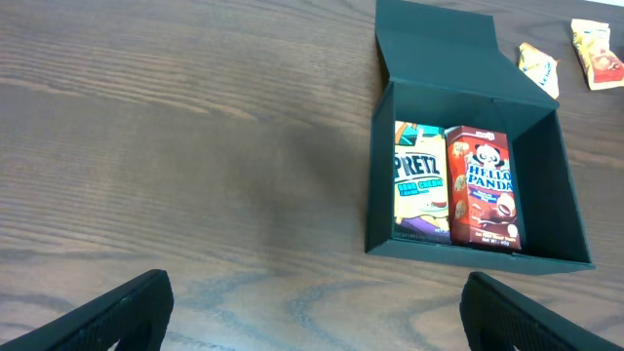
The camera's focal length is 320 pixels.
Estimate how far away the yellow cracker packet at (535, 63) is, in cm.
46.1
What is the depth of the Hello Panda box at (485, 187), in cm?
35.1
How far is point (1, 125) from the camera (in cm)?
36.9
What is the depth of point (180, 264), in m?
0.330
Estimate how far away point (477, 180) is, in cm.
34.5
